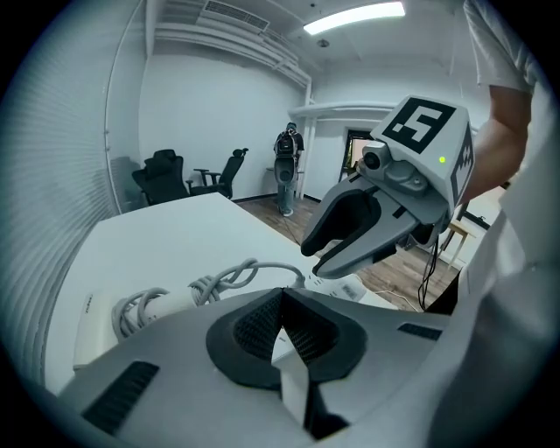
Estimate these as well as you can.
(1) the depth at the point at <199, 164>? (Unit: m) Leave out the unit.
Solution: 1.82
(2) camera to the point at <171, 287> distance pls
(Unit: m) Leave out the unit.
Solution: 0.18
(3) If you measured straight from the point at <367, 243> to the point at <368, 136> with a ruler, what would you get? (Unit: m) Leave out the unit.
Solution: 3.26
